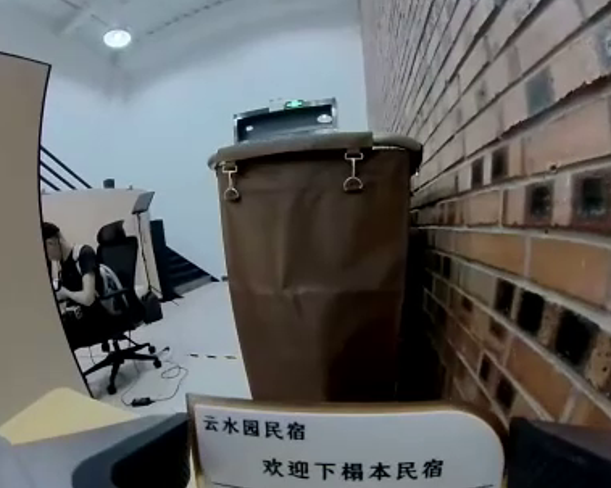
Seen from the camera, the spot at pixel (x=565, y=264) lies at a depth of 149 millimetres.
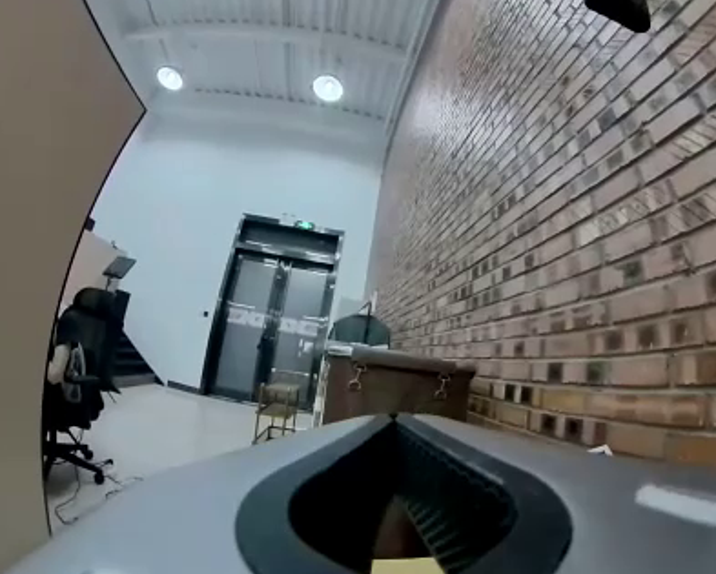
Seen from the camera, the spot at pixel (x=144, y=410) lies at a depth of 2554 millimetres.
